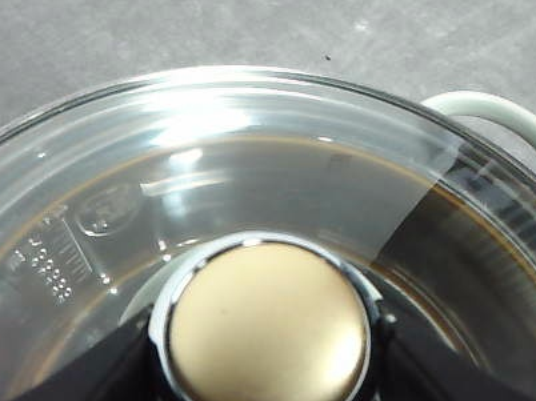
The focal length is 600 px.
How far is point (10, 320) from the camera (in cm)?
20.1
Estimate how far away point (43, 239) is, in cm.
20.6
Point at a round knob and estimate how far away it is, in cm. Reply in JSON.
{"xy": [270, 325], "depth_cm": 10.9}
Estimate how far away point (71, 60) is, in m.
0.409
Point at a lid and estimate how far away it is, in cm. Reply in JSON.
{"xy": [20, 256], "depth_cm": 20.2}
